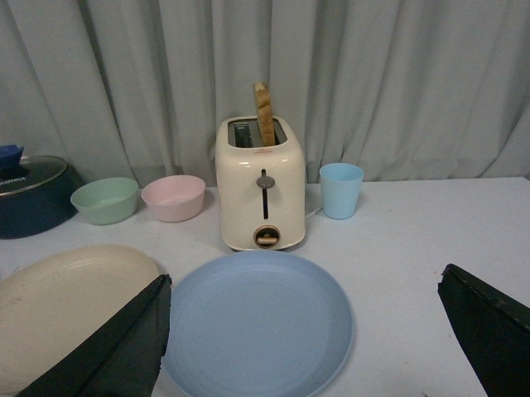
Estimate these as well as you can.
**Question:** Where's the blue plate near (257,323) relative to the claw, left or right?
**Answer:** Left.

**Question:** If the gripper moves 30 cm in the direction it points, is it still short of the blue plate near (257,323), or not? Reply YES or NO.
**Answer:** NO

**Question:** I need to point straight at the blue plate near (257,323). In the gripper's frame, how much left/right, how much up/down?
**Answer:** 1.7 cm left, then 25.2 cm down.

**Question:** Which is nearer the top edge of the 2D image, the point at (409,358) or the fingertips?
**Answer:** The fingertips.

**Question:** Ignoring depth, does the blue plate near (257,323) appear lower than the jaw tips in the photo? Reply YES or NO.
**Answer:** YES.

